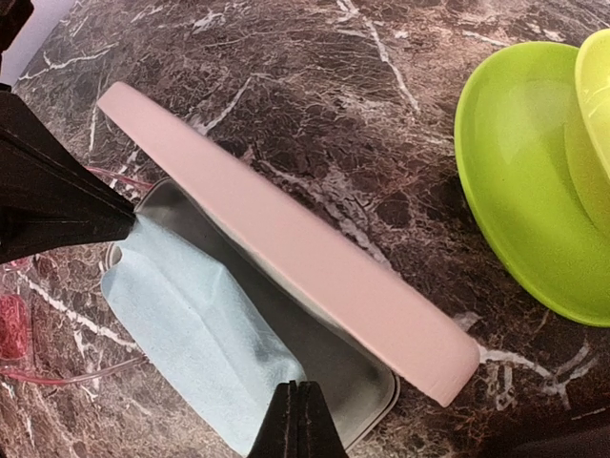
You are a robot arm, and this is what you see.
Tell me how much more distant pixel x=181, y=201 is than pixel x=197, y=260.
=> 3.6 cm
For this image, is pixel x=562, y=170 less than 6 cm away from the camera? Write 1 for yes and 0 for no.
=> 0
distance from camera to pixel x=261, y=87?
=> 18.9 cm
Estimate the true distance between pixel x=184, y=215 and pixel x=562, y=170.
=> 20.2 cm
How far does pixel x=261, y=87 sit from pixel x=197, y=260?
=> 11.4 cm
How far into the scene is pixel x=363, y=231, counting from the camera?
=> 14.8 cm
